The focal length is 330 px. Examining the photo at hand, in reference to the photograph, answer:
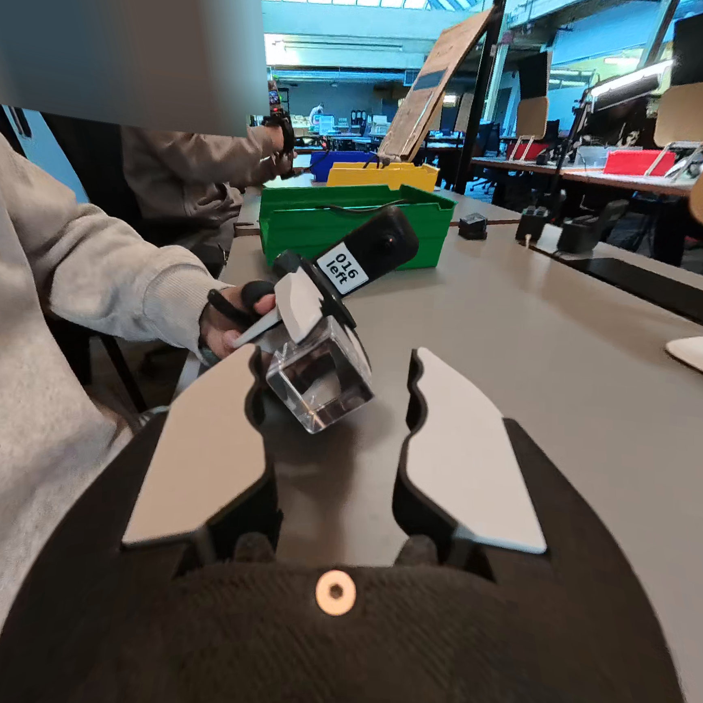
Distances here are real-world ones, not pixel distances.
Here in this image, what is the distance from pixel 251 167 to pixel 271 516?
1.171 meters

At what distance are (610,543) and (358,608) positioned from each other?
1.99 inches

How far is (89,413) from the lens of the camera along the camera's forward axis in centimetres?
24.6

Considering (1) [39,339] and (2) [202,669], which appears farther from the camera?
(1) [39,339]

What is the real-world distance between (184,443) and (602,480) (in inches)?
10.33

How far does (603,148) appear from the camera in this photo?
7.126ft

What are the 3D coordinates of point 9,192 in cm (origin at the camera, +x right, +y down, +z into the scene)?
(-29.6, -13.6, 27.6)

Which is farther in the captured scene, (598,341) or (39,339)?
(598,341)

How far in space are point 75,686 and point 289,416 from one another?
0.752 ft

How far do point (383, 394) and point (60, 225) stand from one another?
36.0 cm

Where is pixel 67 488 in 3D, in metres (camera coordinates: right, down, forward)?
(-0.202, 0.097, 0.218)

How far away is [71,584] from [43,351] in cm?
30.1

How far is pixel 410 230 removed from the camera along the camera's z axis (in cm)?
27.1

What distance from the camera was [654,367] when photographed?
33.7cm

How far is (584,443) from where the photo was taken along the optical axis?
0.251m

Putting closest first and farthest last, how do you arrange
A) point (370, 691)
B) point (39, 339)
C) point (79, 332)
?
point (370, 691) → point (39, 339) → point (79, 332)

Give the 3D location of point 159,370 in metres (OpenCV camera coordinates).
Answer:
(-0.852, 0.090, 1.401)

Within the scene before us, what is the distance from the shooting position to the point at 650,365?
341mm

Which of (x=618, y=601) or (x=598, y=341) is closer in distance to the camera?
(x=618, y=601)

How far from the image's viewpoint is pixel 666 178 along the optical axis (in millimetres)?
1762

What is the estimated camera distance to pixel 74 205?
0.335m

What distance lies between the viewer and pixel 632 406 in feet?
0.946

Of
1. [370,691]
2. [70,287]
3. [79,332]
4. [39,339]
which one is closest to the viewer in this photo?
[370,691]
